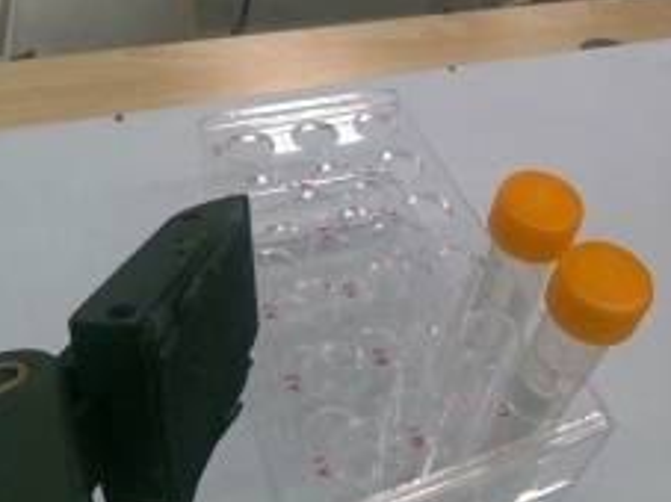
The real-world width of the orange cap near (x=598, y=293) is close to 0.020 meters.
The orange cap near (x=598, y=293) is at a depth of 0.131 meters.
